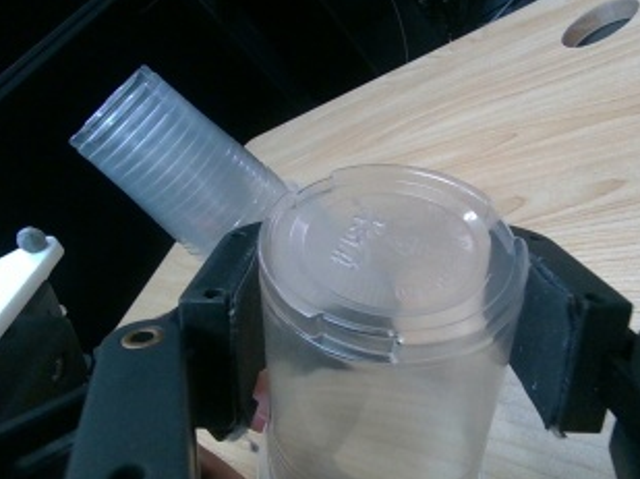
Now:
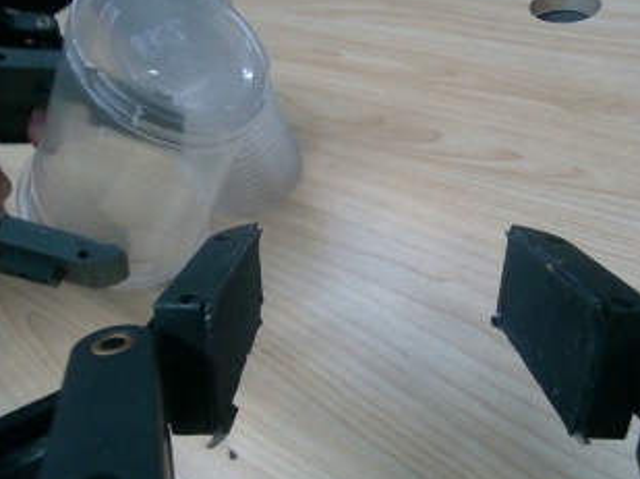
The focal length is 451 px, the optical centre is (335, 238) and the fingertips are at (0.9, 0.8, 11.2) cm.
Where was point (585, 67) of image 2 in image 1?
out of view
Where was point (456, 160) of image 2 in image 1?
[553, 216]
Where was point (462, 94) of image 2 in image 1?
[531, 149]
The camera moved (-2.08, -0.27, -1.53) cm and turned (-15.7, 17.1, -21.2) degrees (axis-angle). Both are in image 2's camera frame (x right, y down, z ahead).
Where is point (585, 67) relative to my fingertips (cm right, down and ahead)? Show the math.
Match in image 1: out of view, so can't triangulate
Depth by eye ~ 29.5 cm
Right of the camera ~ 16.5 cm
Down from the camera ~ -11.3 cm
From the fingertips = (right, down, depth) - fingertips = (16.5, -11.3, 29.5) - (0.9, 0.8, 11.2) = (15.6, -12.1, 18.3) cm
Is that point where the fingertips would close? no
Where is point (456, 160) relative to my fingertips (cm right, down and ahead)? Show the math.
Match in image 1: (553, 216)
Lens distortion: small
Without the rotation = (553, 216) rotated by (15.7, -17.1, 21.2) degrees = (426, 151)
Disparity in x = 426 - 456 = -30 px
Pixels from centre = 426 - 335 = 91 px
Depth = (focal length * move right - pixels from centre * move ahead) / disparity = (451 * (-2.08) - 91 * (-1.53)) / (-30) = (-938.08 - (-139.23)) / (-30) = -798.85 / (-30) = 26.6 cm
Right of the camera = (x - centre x) * depth / focal length = (456 - 335) * 26.6 / 451 = 7.1 cm
Down from the camera = (y - centre y) * depth / focal length = (160 - 238) * 26.6 / 451 = -4.6 cm
From the fingertips = (right, down, depth) - fingertips = (7.1, -4.6, 26.6) - (0.9, 0.8, 11.2) = (6.2, -5.4, 15.4) cm
Is that point where the fingertips would close? no
